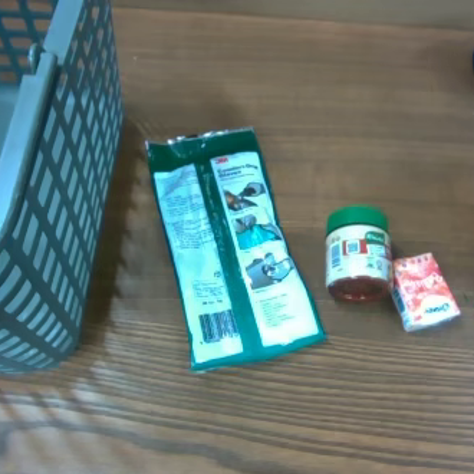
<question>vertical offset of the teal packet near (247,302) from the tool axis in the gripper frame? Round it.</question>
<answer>18 cm down.</answer>
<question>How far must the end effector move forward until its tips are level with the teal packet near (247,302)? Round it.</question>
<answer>35 cm.</answer>
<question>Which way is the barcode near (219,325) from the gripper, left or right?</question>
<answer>Left.</answer>
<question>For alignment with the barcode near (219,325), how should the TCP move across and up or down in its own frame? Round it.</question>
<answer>3 cm left, 20 cm down.</answer>
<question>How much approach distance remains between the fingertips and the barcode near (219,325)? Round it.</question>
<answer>32 cm.</answer>
